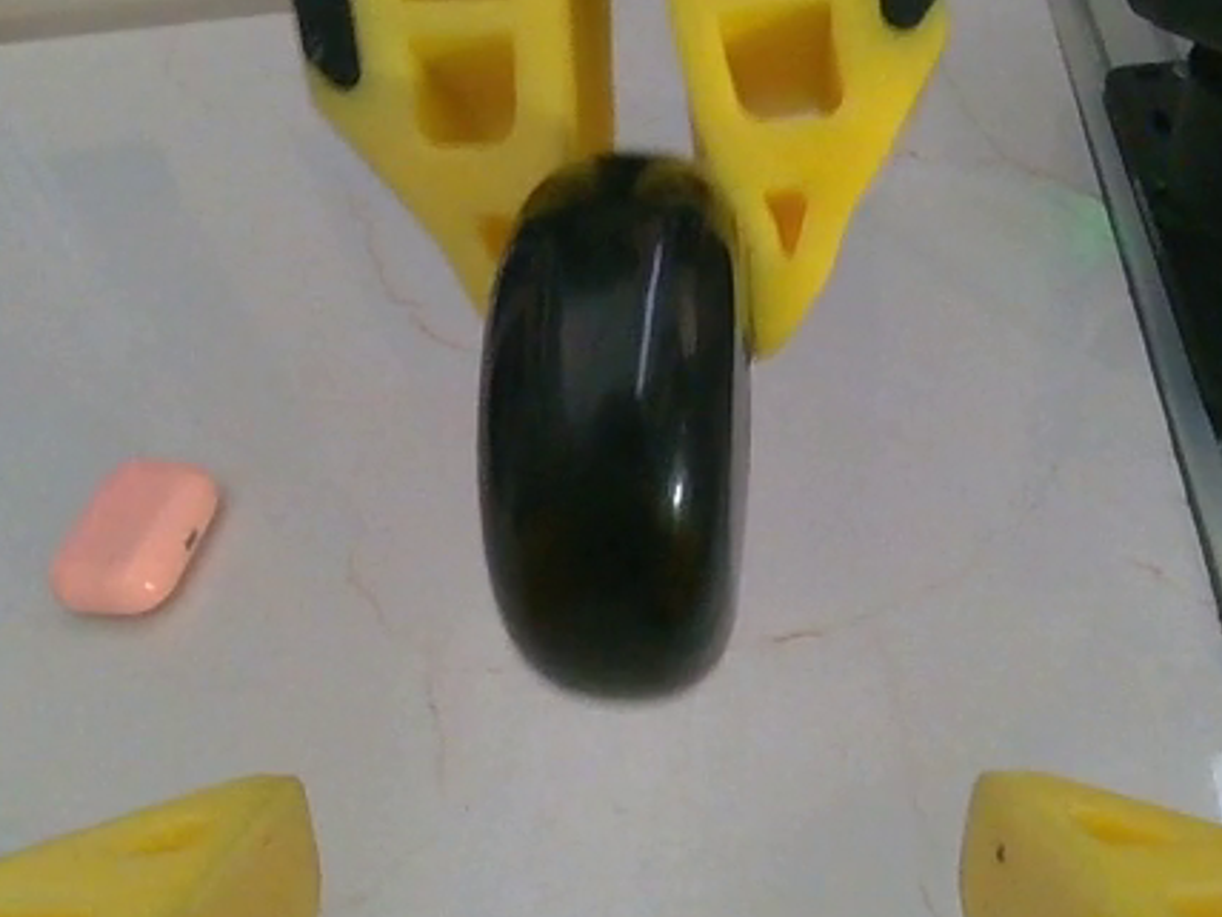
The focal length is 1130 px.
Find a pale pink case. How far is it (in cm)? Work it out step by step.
Pixel: (127, 552)
Edge pixels: (92, 612), (180, 465)
Span in pixels = sqrt((180 - 92)**2 + (612 - 465)**2) = 171 px
Actual span ~ 5.7 cm
Depth = focal length * actual span / span in pixels = 1130 * 5.7 / 171 = 37.7 cm
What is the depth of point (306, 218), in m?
0.522
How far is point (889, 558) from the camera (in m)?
0.345
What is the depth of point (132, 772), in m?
0.336
